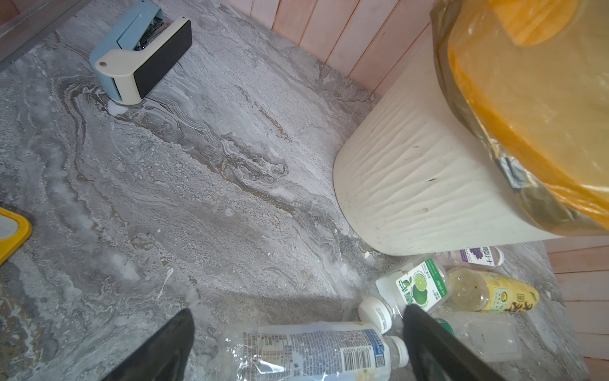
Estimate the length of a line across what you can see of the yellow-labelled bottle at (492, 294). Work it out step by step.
Physical span ≈ 6.0 cm
Endpoints: (491, 312), (494, 273)
Span in pixels = √((494 − 491)² + (312 − 273)²) = 39 px
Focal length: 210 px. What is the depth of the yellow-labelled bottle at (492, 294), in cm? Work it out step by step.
Depth = focal length × physical span / span in pixels = 210 × 6.0 / 39 = 32.3 cm
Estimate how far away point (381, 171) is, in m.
0.26
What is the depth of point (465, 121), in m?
0.16
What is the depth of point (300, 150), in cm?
35.5
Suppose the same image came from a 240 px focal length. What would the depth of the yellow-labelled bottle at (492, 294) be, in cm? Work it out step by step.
Depth = focal length × physical span / span in pixels = 240 × 6.0 / 39 = 36.9 cm
